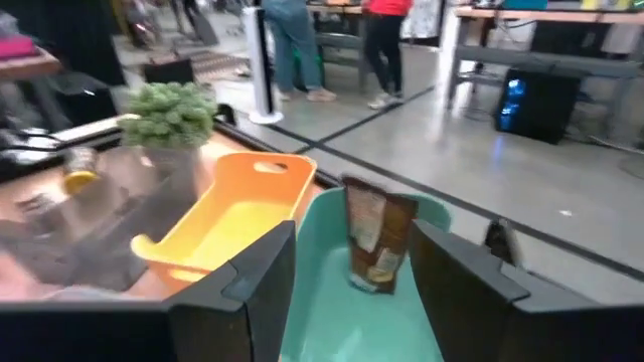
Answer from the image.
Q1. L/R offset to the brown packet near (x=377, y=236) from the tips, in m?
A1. 0.042 m to the right

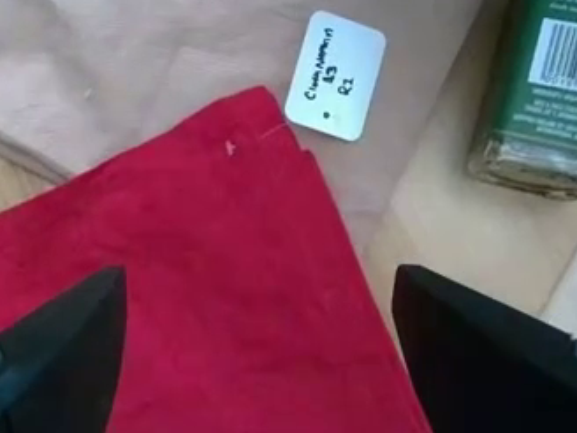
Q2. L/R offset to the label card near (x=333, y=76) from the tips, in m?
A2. 0.042 m to the right

